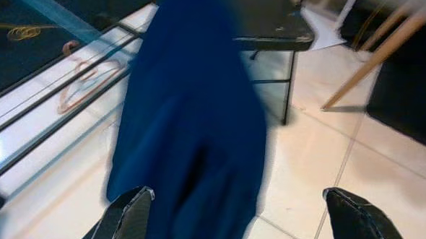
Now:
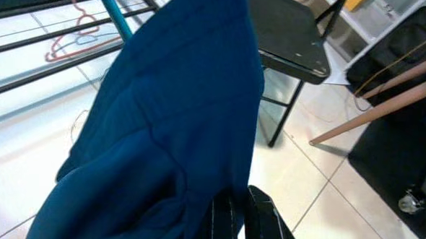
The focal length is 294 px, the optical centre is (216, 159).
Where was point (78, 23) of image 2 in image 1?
[76, 72]
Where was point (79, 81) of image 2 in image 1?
[92, 122]
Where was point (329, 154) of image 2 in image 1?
[345, 114]
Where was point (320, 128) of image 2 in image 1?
[328, 92]
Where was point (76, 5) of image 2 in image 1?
[70, 57]
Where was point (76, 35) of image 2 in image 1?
[79, 83]
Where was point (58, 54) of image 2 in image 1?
[67, 105]
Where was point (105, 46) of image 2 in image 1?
[106, 83]
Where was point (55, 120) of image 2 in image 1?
[82, 162]
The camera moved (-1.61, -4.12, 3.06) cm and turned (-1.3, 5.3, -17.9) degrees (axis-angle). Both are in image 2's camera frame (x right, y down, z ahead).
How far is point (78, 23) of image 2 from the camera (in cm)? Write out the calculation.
Match in image 1: (76, 72)
Lens distortion: small
With the camera's turn undone = (76, 72) rotated by (1.3, -5.3, 17.9) degrees = (77, 15)
Disparity in y = 15 - 23 = -8 px, too small to triangulate
Depth by eye ≈ 100.8 cm
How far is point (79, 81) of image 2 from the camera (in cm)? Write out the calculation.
Match in image 1: (92, 122)
Lens distortion: small
With the camera's turn undone = (92, 122) rotated by (1.3, -5.3, 17.9) degrees = (78, 71)
Disparity in y = 71 - 81 = -10 px
Pixels from centre = 71 - 159 = -88 px
Depth = (focal length * move down - pixels from centre * move ahead) / disparity = (294 * (-4.12) - (-88) * 3.06) / (-10) = (-1211.28 - (-269.28)) / (-10) = -942 / (-10) = 94.2 cm
